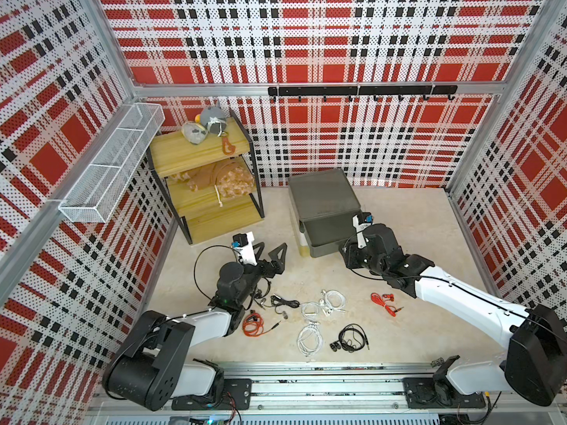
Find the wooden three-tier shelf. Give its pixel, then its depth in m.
(210, 187), 0.955 m
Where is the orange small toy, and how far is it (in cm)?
(228, 148), 87.4 cm
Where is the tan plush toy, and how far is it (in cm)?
(229, 179), 89.8 cm
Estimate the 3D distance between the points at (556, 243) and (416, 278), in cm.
49.1
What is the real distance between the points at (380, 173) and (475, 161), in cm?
36.8
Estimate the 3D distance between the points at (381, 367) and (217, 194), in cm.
73.6
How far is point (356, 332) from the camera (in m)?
0.855
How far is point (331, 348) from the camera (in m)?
0.825
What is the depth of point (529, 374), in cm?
42.1
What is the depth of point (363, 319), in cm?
88.7
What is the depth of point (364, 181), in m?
1.282
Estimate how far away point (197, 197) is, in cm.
96.7
